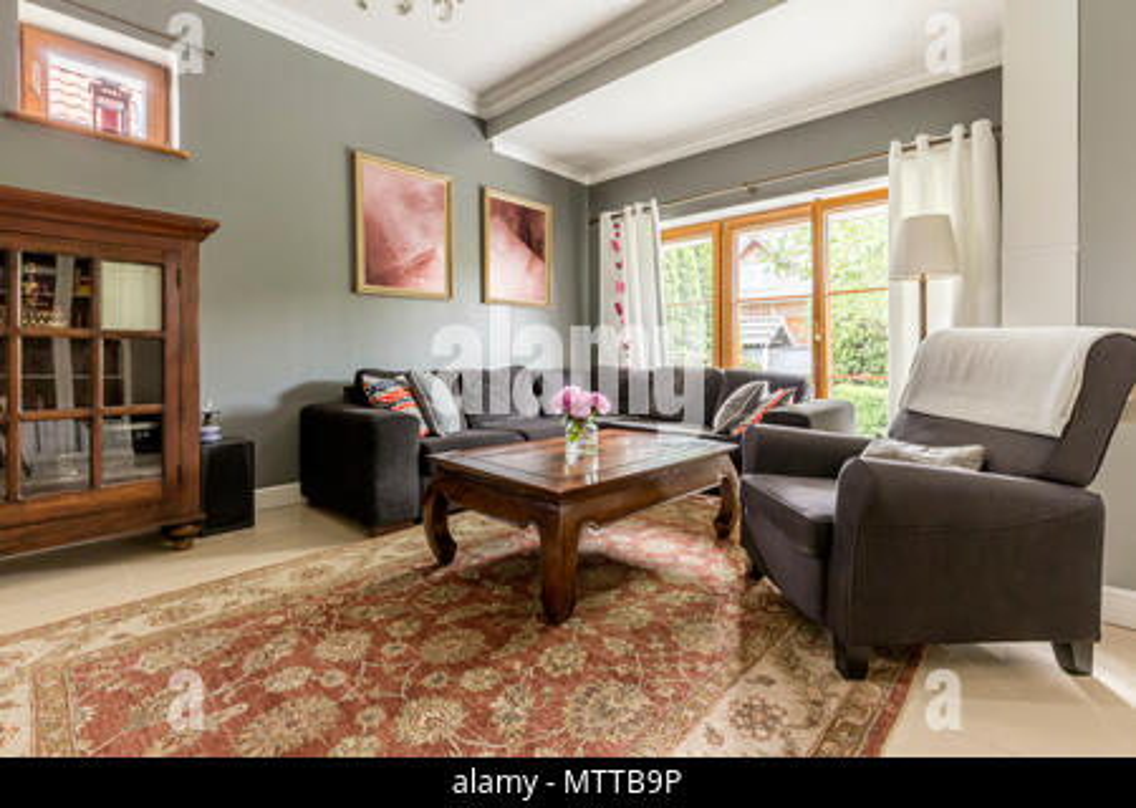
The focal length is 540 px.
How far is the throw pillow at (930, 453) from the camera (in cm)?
166.2
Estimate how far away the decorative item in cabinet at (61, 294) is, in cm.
208.4
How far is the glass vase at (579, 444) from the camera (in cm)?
235.4
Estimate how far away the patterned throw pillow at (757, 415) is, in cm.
318.6
